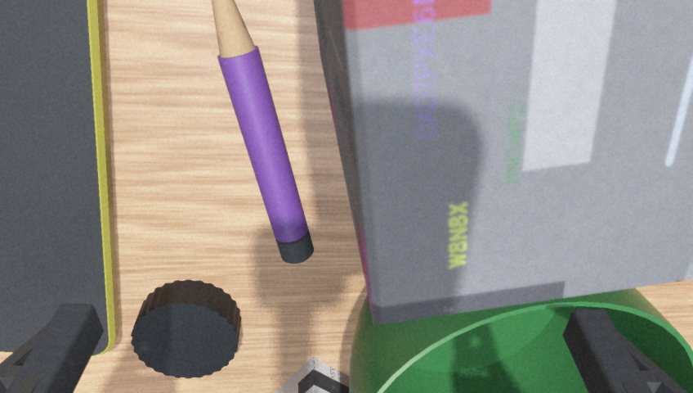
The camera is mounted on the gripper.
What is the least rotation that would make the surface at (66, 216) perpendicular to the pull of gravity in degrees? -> 0
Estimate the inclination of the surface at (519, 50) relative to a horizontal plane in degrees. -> 0
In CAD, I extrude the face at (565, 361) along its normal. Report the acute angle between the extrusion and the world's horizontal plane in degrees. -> 20
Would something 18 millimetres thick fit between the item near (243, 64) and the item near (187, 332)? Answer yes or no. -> yes
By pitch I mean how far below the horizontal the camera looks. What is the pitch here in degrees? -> 60
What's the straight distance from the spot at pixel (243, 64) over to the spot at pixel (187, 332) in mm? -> 101
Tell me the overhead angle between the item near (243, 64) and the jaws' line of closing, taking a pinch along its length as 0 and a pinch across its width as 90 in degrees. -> 78
